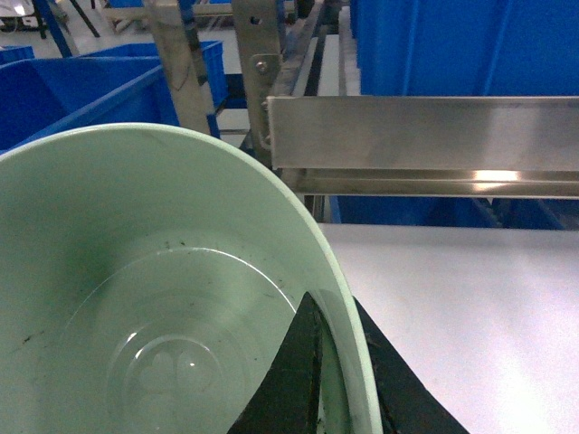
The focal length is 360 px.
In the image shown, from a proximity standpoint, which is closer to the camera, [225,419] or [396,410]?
[396,410]

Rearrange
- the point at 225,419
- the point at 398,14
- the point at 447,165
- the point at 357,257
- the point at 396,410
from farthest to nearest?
the point at 357,257
the point at 447,165
the point at 398,14
the point at 225,419
the point at 396,410

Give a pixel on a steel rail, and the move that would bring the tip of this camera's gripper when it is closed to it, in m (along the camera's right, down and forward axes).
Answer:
(426, 145), offset (0.109, -0.095, 0.231)

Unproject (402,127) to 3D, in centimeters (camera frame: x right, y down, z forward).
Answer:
(9.3, -8.6, 32.4)

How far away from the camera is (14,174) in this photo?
8.4 centimetres

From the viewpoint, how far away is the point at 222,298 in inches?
4.46

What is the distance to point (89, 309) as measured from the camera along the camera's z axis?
0.384 ft

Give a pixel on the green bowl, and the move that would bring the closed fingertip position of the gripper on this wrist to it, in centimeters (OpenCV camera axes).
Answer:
(163, 270), offset (-5.2, -0.8, 1.5)

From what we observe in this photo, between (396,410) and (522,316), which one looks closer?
(396,410)

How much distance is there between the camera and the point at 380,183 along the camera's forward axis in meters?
0.37

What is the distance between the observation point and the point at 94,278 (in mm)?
117

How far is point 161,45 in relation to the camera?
0.39 metres

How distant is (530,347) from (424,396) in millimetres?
343

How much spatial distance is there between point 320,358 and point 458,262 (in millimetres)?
382

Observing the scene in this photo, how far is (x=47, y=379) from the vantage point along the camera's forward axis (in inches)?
4.30

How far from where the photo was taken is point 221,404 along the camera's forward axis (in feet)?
0.35

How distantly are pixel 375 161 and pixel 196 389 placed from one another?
0.937 feet

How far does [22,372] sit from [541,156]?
1.284ft

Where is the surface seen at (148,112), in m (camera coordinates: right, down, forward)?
(-0.263, -0.196, 0.635)
